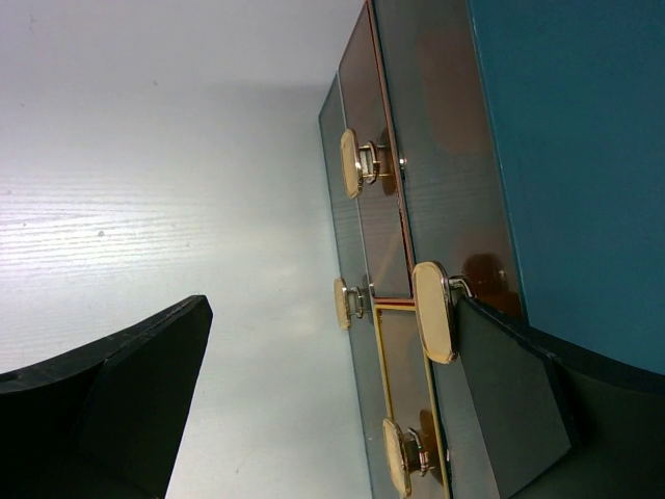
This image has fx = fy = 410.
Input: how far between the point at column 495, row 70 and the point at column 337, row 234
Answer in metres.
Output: 0.223 m
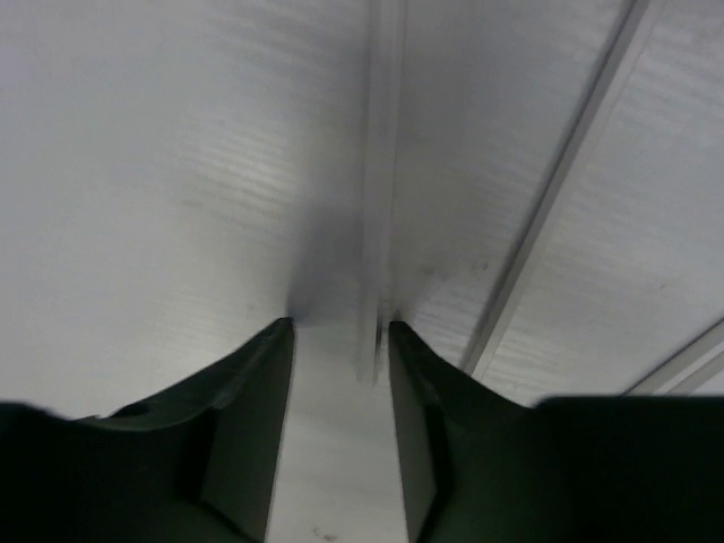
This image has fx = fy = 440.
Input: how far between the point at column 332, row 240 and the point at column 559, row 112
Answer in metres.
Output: 0.068 m
